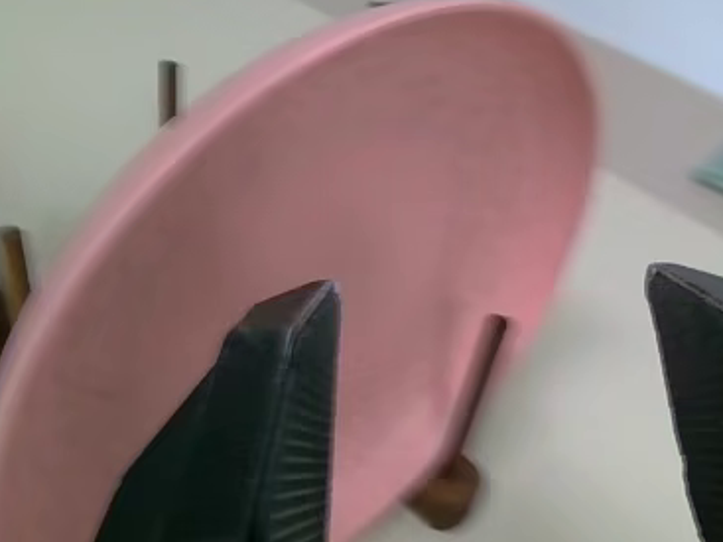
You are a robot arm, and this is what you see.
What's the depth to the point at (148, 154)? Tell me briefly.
About 12.3 cm.
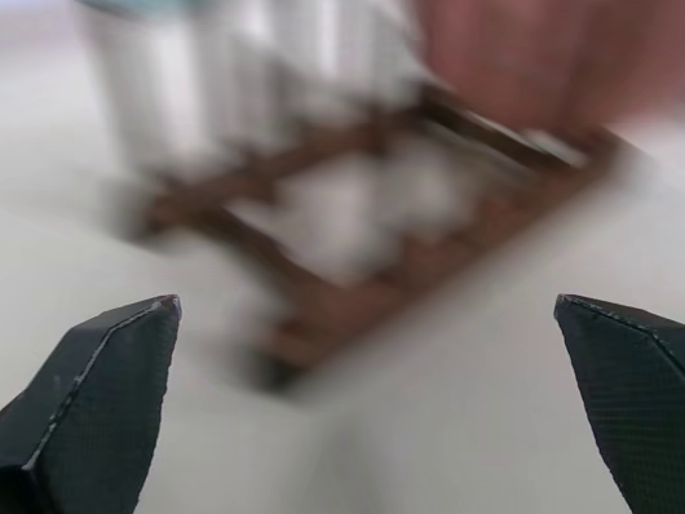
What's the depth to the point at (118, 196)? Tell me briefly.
About 23.8 cm.
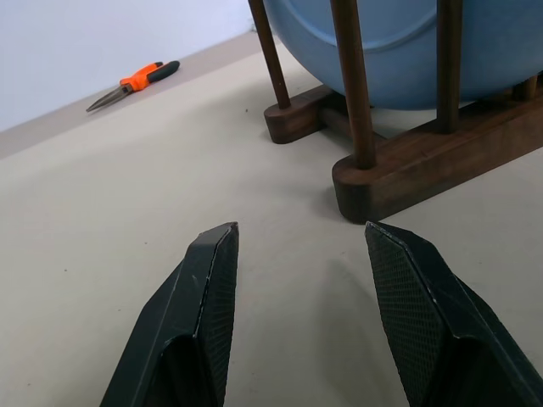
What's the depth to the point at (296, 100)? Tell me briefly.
About 21.4 cm.
